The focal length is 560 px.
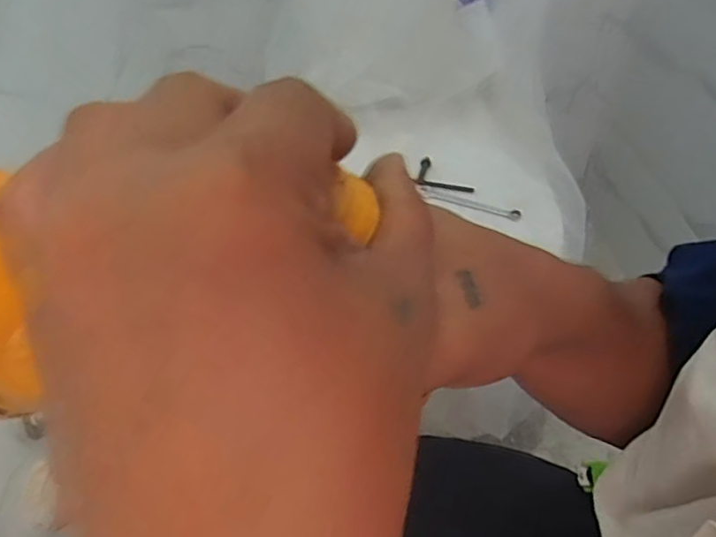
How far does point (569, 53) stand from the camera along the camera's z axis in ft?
3.428

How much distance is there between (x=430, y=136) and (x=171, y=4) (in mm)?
524

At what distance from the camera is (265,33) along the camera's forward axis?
0.963 meters

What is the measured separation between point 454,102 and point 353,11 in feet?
0.748

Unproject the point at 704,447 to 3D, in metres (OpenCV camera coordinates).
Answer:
(0.151, 0.078, 0.248)

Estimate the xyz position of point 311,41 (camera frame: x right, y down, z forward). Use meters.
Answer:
(-0.081, -0.397, 0.952)

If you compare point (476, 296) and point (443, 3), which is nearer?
point (476, 296)

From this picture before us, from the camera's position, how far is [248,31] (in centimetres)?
96.9

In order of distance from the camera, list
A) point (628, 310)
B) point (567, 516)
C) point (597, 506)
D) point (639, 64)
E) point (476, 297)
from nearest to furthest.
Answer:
1. point (476, 297)
2. point (628, 310)
3. point (597, 506)
4. point (567, 516)
5. point (639, 64)

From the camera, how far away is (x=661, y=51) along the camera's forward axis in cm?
108.2

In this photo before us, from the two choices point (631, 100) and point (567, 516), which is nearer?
point (567, 516)

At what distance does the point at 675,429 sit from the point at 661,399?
0.166 ft

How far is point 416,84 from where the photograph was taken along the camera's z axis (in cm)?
101.6

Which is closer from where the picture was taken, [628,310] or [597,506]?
[628,310]

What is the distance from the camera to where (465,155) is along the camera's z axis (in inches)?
30.35

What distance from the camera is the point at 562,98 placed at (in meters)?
1.171

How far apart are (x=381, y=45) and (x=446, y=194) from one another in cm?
31.9

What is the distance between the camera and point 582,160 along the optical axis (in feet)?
4.074

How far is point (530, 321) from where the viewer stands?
202 millimetres

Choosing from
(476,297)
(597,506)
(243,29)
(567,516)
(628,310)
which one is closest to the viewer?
(476,297)

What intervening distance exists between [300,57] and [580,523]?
840 millimetres

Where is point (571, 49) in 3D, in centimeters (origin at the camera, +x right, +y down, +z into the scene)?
(40.1, -41.2, 103.2)

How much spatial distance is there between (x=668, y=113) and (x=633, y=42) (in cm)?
21.0
